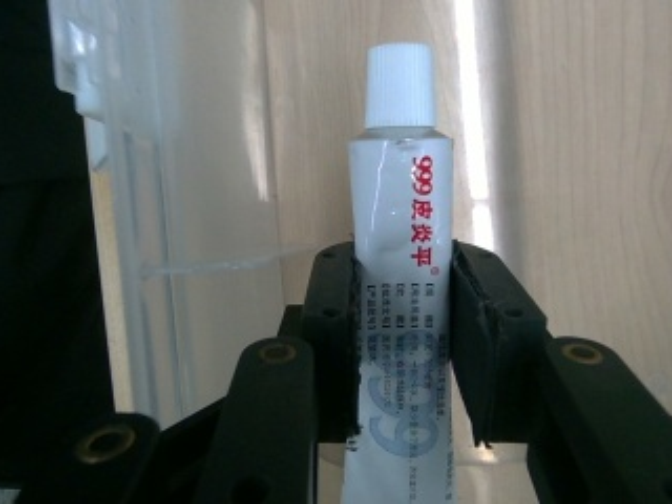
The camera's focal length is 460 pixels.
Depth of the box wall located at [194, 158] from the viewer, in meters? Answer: about 0.183 meters
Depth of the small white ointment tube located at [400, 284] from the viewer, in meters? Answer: about 0.093 meters
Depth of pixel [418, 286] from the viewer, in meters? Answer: about 0.093 meters
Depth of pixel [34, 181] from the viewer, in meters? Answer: about 0.188 meters
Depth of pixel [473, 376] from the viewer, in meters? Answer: about 0.081 meters
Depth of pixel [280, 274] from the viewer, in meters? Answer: about 0.184 meters
